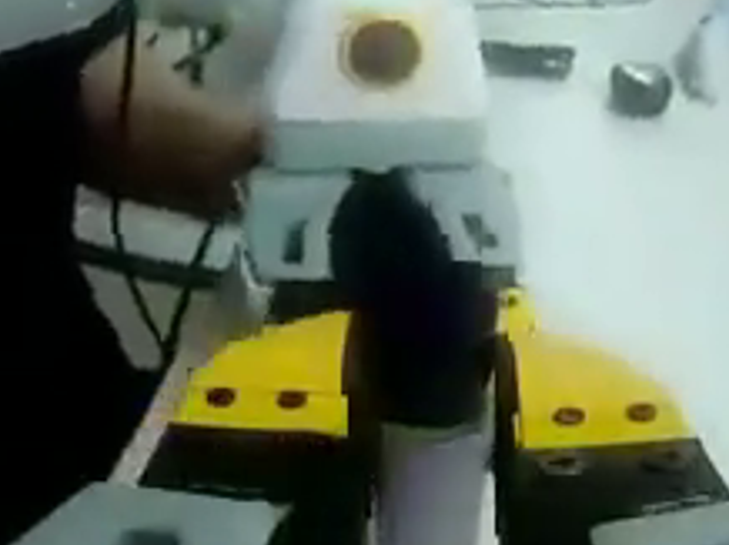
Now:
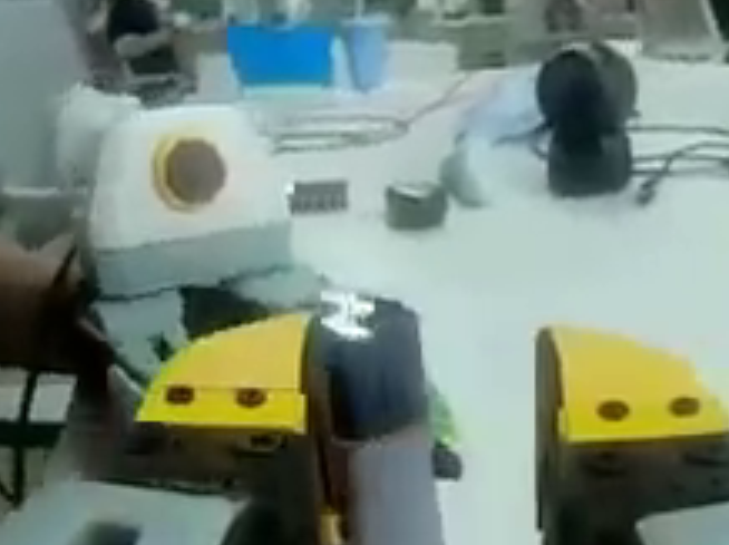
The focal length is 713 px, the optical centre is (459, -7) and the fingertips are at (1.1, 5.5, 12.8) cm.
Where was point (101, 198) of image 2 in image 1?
[282, 70]
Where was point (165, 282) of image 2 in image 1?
[337, 162]
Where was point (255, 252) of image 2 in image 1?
[435, 143]
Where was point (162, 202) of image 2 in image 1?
[345, 80]
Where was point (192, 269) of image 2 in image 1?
[365, 152]
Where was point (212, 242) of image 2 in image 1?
[390, 128]
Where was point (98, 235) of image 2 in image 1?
[278, 104]
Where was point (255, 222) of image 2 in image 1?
[441, 113]
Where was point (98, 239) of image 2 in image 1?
[278, 107]
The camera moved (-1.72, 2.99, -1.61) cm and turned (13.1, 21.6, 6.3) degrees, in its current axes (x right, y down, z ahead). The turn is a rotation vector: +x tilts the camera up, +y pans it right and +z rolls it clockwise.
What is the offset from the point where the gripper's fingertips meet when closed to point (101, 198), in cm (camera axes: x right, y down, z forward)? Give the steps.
In image 1: (282, 70)
Lens distortion: too large to triangulate
Estimated depth ≈ 21.3 cm
Right of the camera ≈ -12.1 cm
Down from the camera ≈ 7.0 cm
From the fingertips = (right, down, depth) - fingertips = (-12.1, 7.0, 21.3) - (1.1, 5.5, 12.8) = (-13.2, 1.5, 8.5) cm
If I closed now, would that point be between the fingertips? no
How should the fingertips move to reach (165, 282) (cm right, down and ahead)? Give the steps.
In image 1: (337, 162)
Lens distortion: too large to triangulate
Estimated depth ≈ 22.2 cm
Right of the camera ≈ -10.4 cm
Down from the camera ≈ 10.2 cm
From the fingertips = (right, down, depth) - fingertips = (-10.4, 10.2, 22.2) - (1.1, 5.5, 12.8) = (-11.5, 4.7, 9.4) cm
If I closed now, would that point be between the fingertips? no
